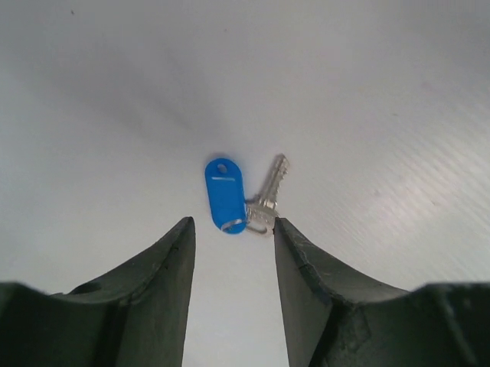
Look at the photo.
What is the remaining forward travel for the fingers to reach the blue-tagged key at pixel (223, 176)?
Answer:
0.040 m from the fingertips.
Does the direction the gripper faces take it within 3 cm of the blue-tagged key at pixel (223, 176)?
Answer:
Yep
